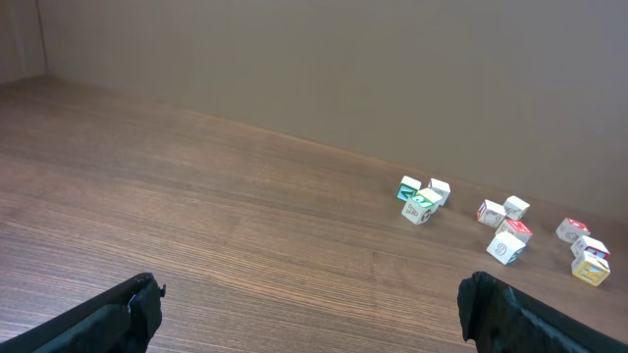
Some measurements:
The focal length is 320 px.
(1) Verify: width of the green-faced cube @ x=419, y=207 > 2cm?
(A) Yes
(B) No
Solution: (A)
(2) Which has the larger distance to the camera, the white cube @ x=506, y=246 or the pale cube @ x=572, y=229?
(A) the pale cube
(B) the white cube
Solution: (A)
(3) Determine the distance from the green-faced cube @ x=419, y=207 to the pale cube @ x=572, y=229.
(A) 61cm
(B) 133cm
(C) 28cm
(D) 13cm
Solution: (C)
